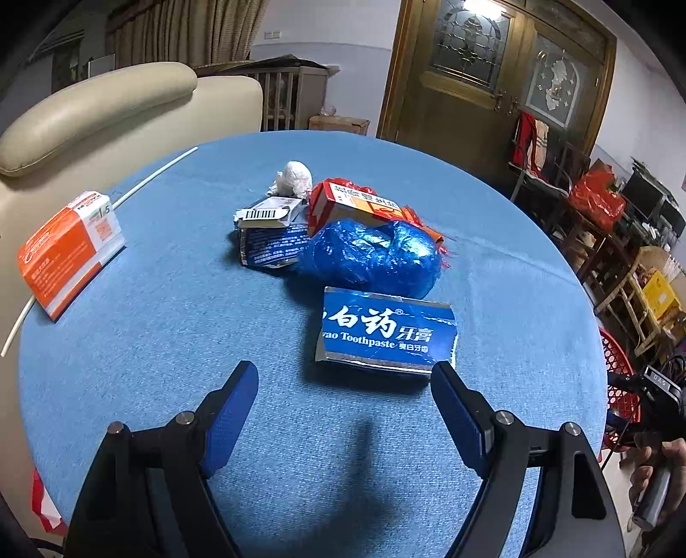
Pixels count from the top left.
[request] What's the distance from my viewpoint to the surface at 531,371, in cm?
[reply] around 18.4 cm
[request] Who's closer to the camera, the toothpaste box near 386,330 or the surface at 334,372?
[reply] the toothpaste box near 386,330
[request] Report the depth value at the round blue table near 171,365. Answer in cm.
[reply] around 15.7 cm
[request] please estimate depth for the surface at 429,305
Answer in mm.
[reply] around 163 mm
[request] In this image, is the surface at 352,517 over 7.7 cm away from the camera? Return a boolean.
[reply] true
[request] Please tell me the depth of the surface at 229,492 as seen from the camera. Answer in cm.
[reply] around 11.0 cm
